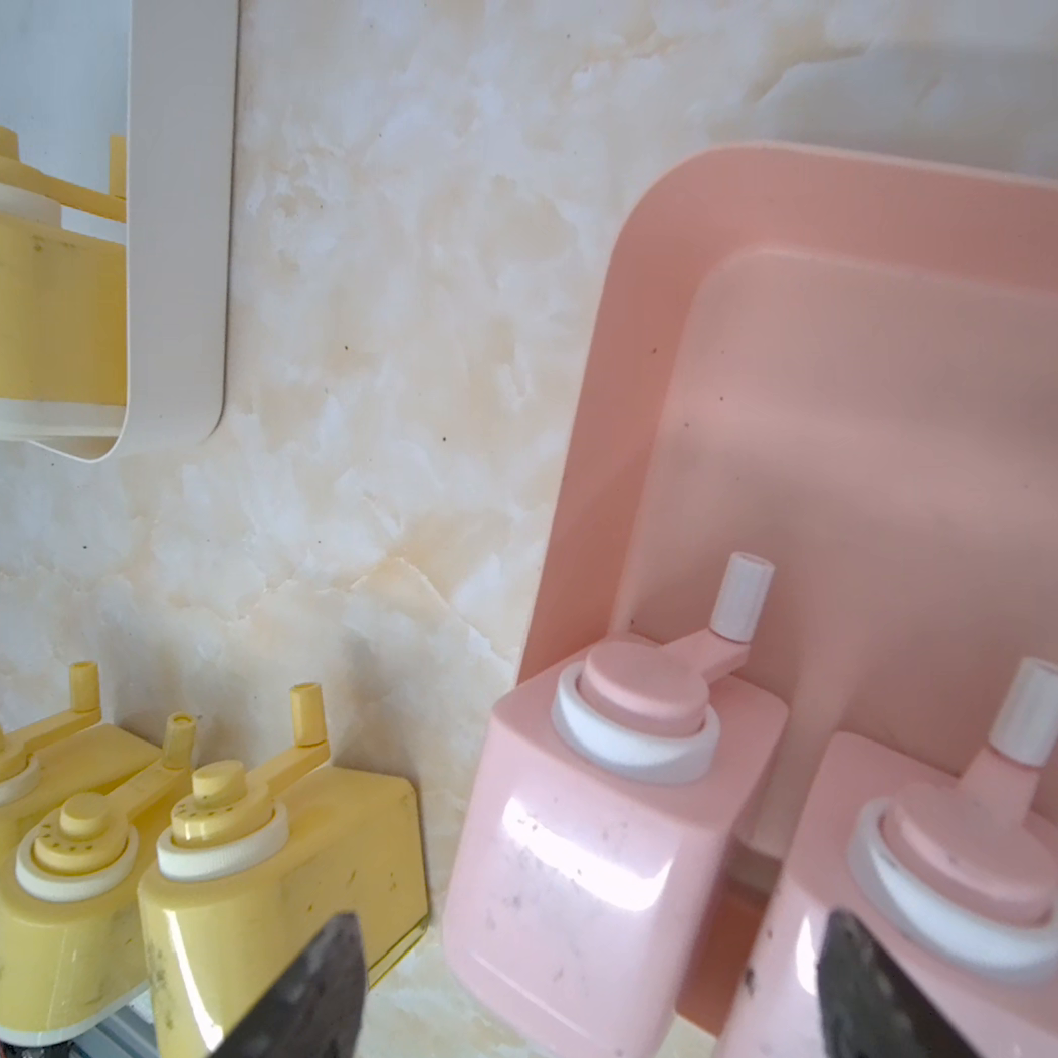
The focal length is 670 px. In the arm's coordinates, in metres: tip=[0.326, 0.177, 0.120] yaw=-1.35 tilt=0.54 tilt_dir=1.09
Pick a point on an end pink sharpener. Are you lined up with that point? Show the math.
End pink sharpener: pixel (628, 747)
Going straight down, the gripper lands at: (662, 860)
Error right in the image ≈ -0.009 m
Error up in the image ≈ 0.016 m
Image right, in the arm's axes = (cos(yaw), sin(yaw)) = (cos(-1.35), sin(-1.35)) = (0.219, -0.976)
Image up, in the arm's axes = (-sin(yaw), cos(yaw)) = (0.976, 0.219)
Move = error right × image right + error up × image up = -0.009 × (0.219, -0.976) + 0.016 × (0.976, 0.219) = (0.014, 0.012) m
Target = tip + move = (0.326, 0.177) + (0.014, 0.012) = (0.340, 0.189) m
Length of the move = √(0.014² + 0.012²) = 0.018 m
Lined up (within 0.02 m)? 0.018 < 0.02, so yes
